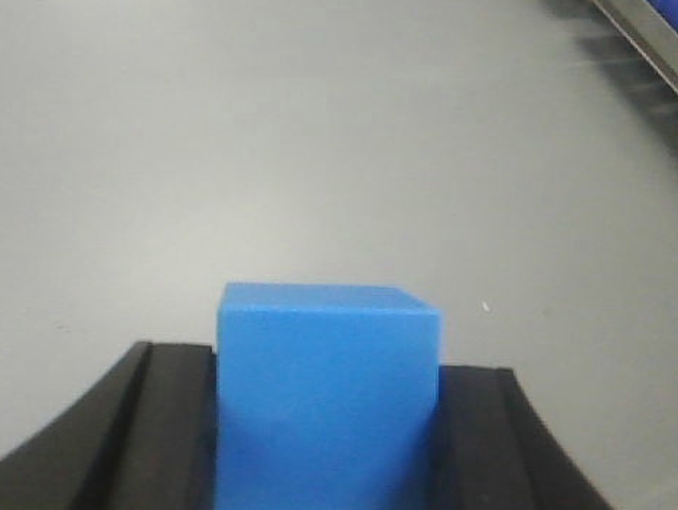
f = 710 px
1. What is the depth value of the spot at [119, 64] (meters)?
1.58
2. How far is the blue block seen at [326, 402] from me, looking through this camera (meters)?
0.10
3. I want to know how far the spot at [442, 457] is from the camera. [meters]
0.10
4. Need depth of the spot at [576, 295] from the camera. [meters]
1.34
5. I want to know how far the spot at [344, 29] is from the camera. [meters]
1.85
